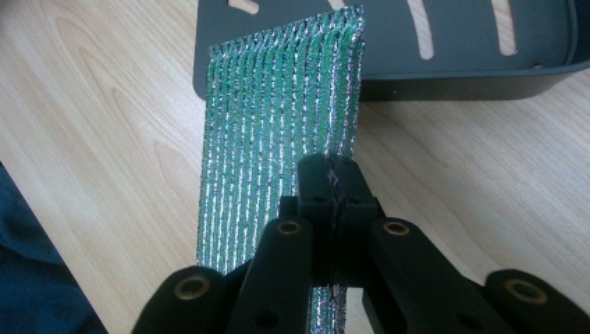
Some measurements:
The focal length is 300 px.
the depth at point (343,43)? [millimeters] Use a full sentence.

Along the camera's viewing axis, point (343,43) is 99 mm out.

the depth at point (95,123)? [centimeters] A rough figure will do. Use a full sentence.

From the lens, point (95,123) is about 24 cm away.

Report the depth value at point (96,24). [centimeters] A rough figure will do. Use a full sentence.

Point (96,24) has a depth from the camera of 24 cm.

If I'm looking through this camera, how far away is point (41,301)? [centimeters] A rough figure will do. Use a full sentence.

The range from the camera to point (41,301) is 28 cm.

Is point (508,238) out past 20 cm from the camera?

no

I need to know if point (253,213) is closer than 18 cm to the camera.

yes

